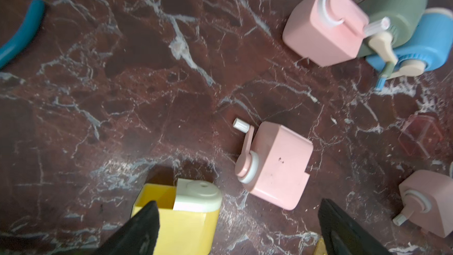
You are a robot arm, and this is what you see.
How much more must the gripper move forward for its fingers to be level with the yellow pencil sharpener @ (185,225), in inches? Roughly 1.5 inches.
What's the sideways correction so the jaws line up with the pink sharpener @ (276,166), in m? Should be 0.039 metres right.
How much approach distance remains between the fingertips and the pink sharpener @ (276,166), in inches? 3.0 inches or so.
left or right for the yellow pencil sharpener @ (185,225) Left, as far as I can tell.
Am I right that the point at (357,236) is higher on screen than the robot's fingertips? No.
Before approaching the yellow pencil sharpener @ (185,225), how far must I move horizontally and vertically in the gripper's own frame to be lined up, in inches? It's 2.1 inches left and 3.1 inches down.
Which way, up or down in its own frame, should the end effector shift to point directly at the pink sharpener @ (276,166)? The gripper should go down.
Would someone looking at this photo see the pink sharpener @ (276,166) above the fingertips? Yes.
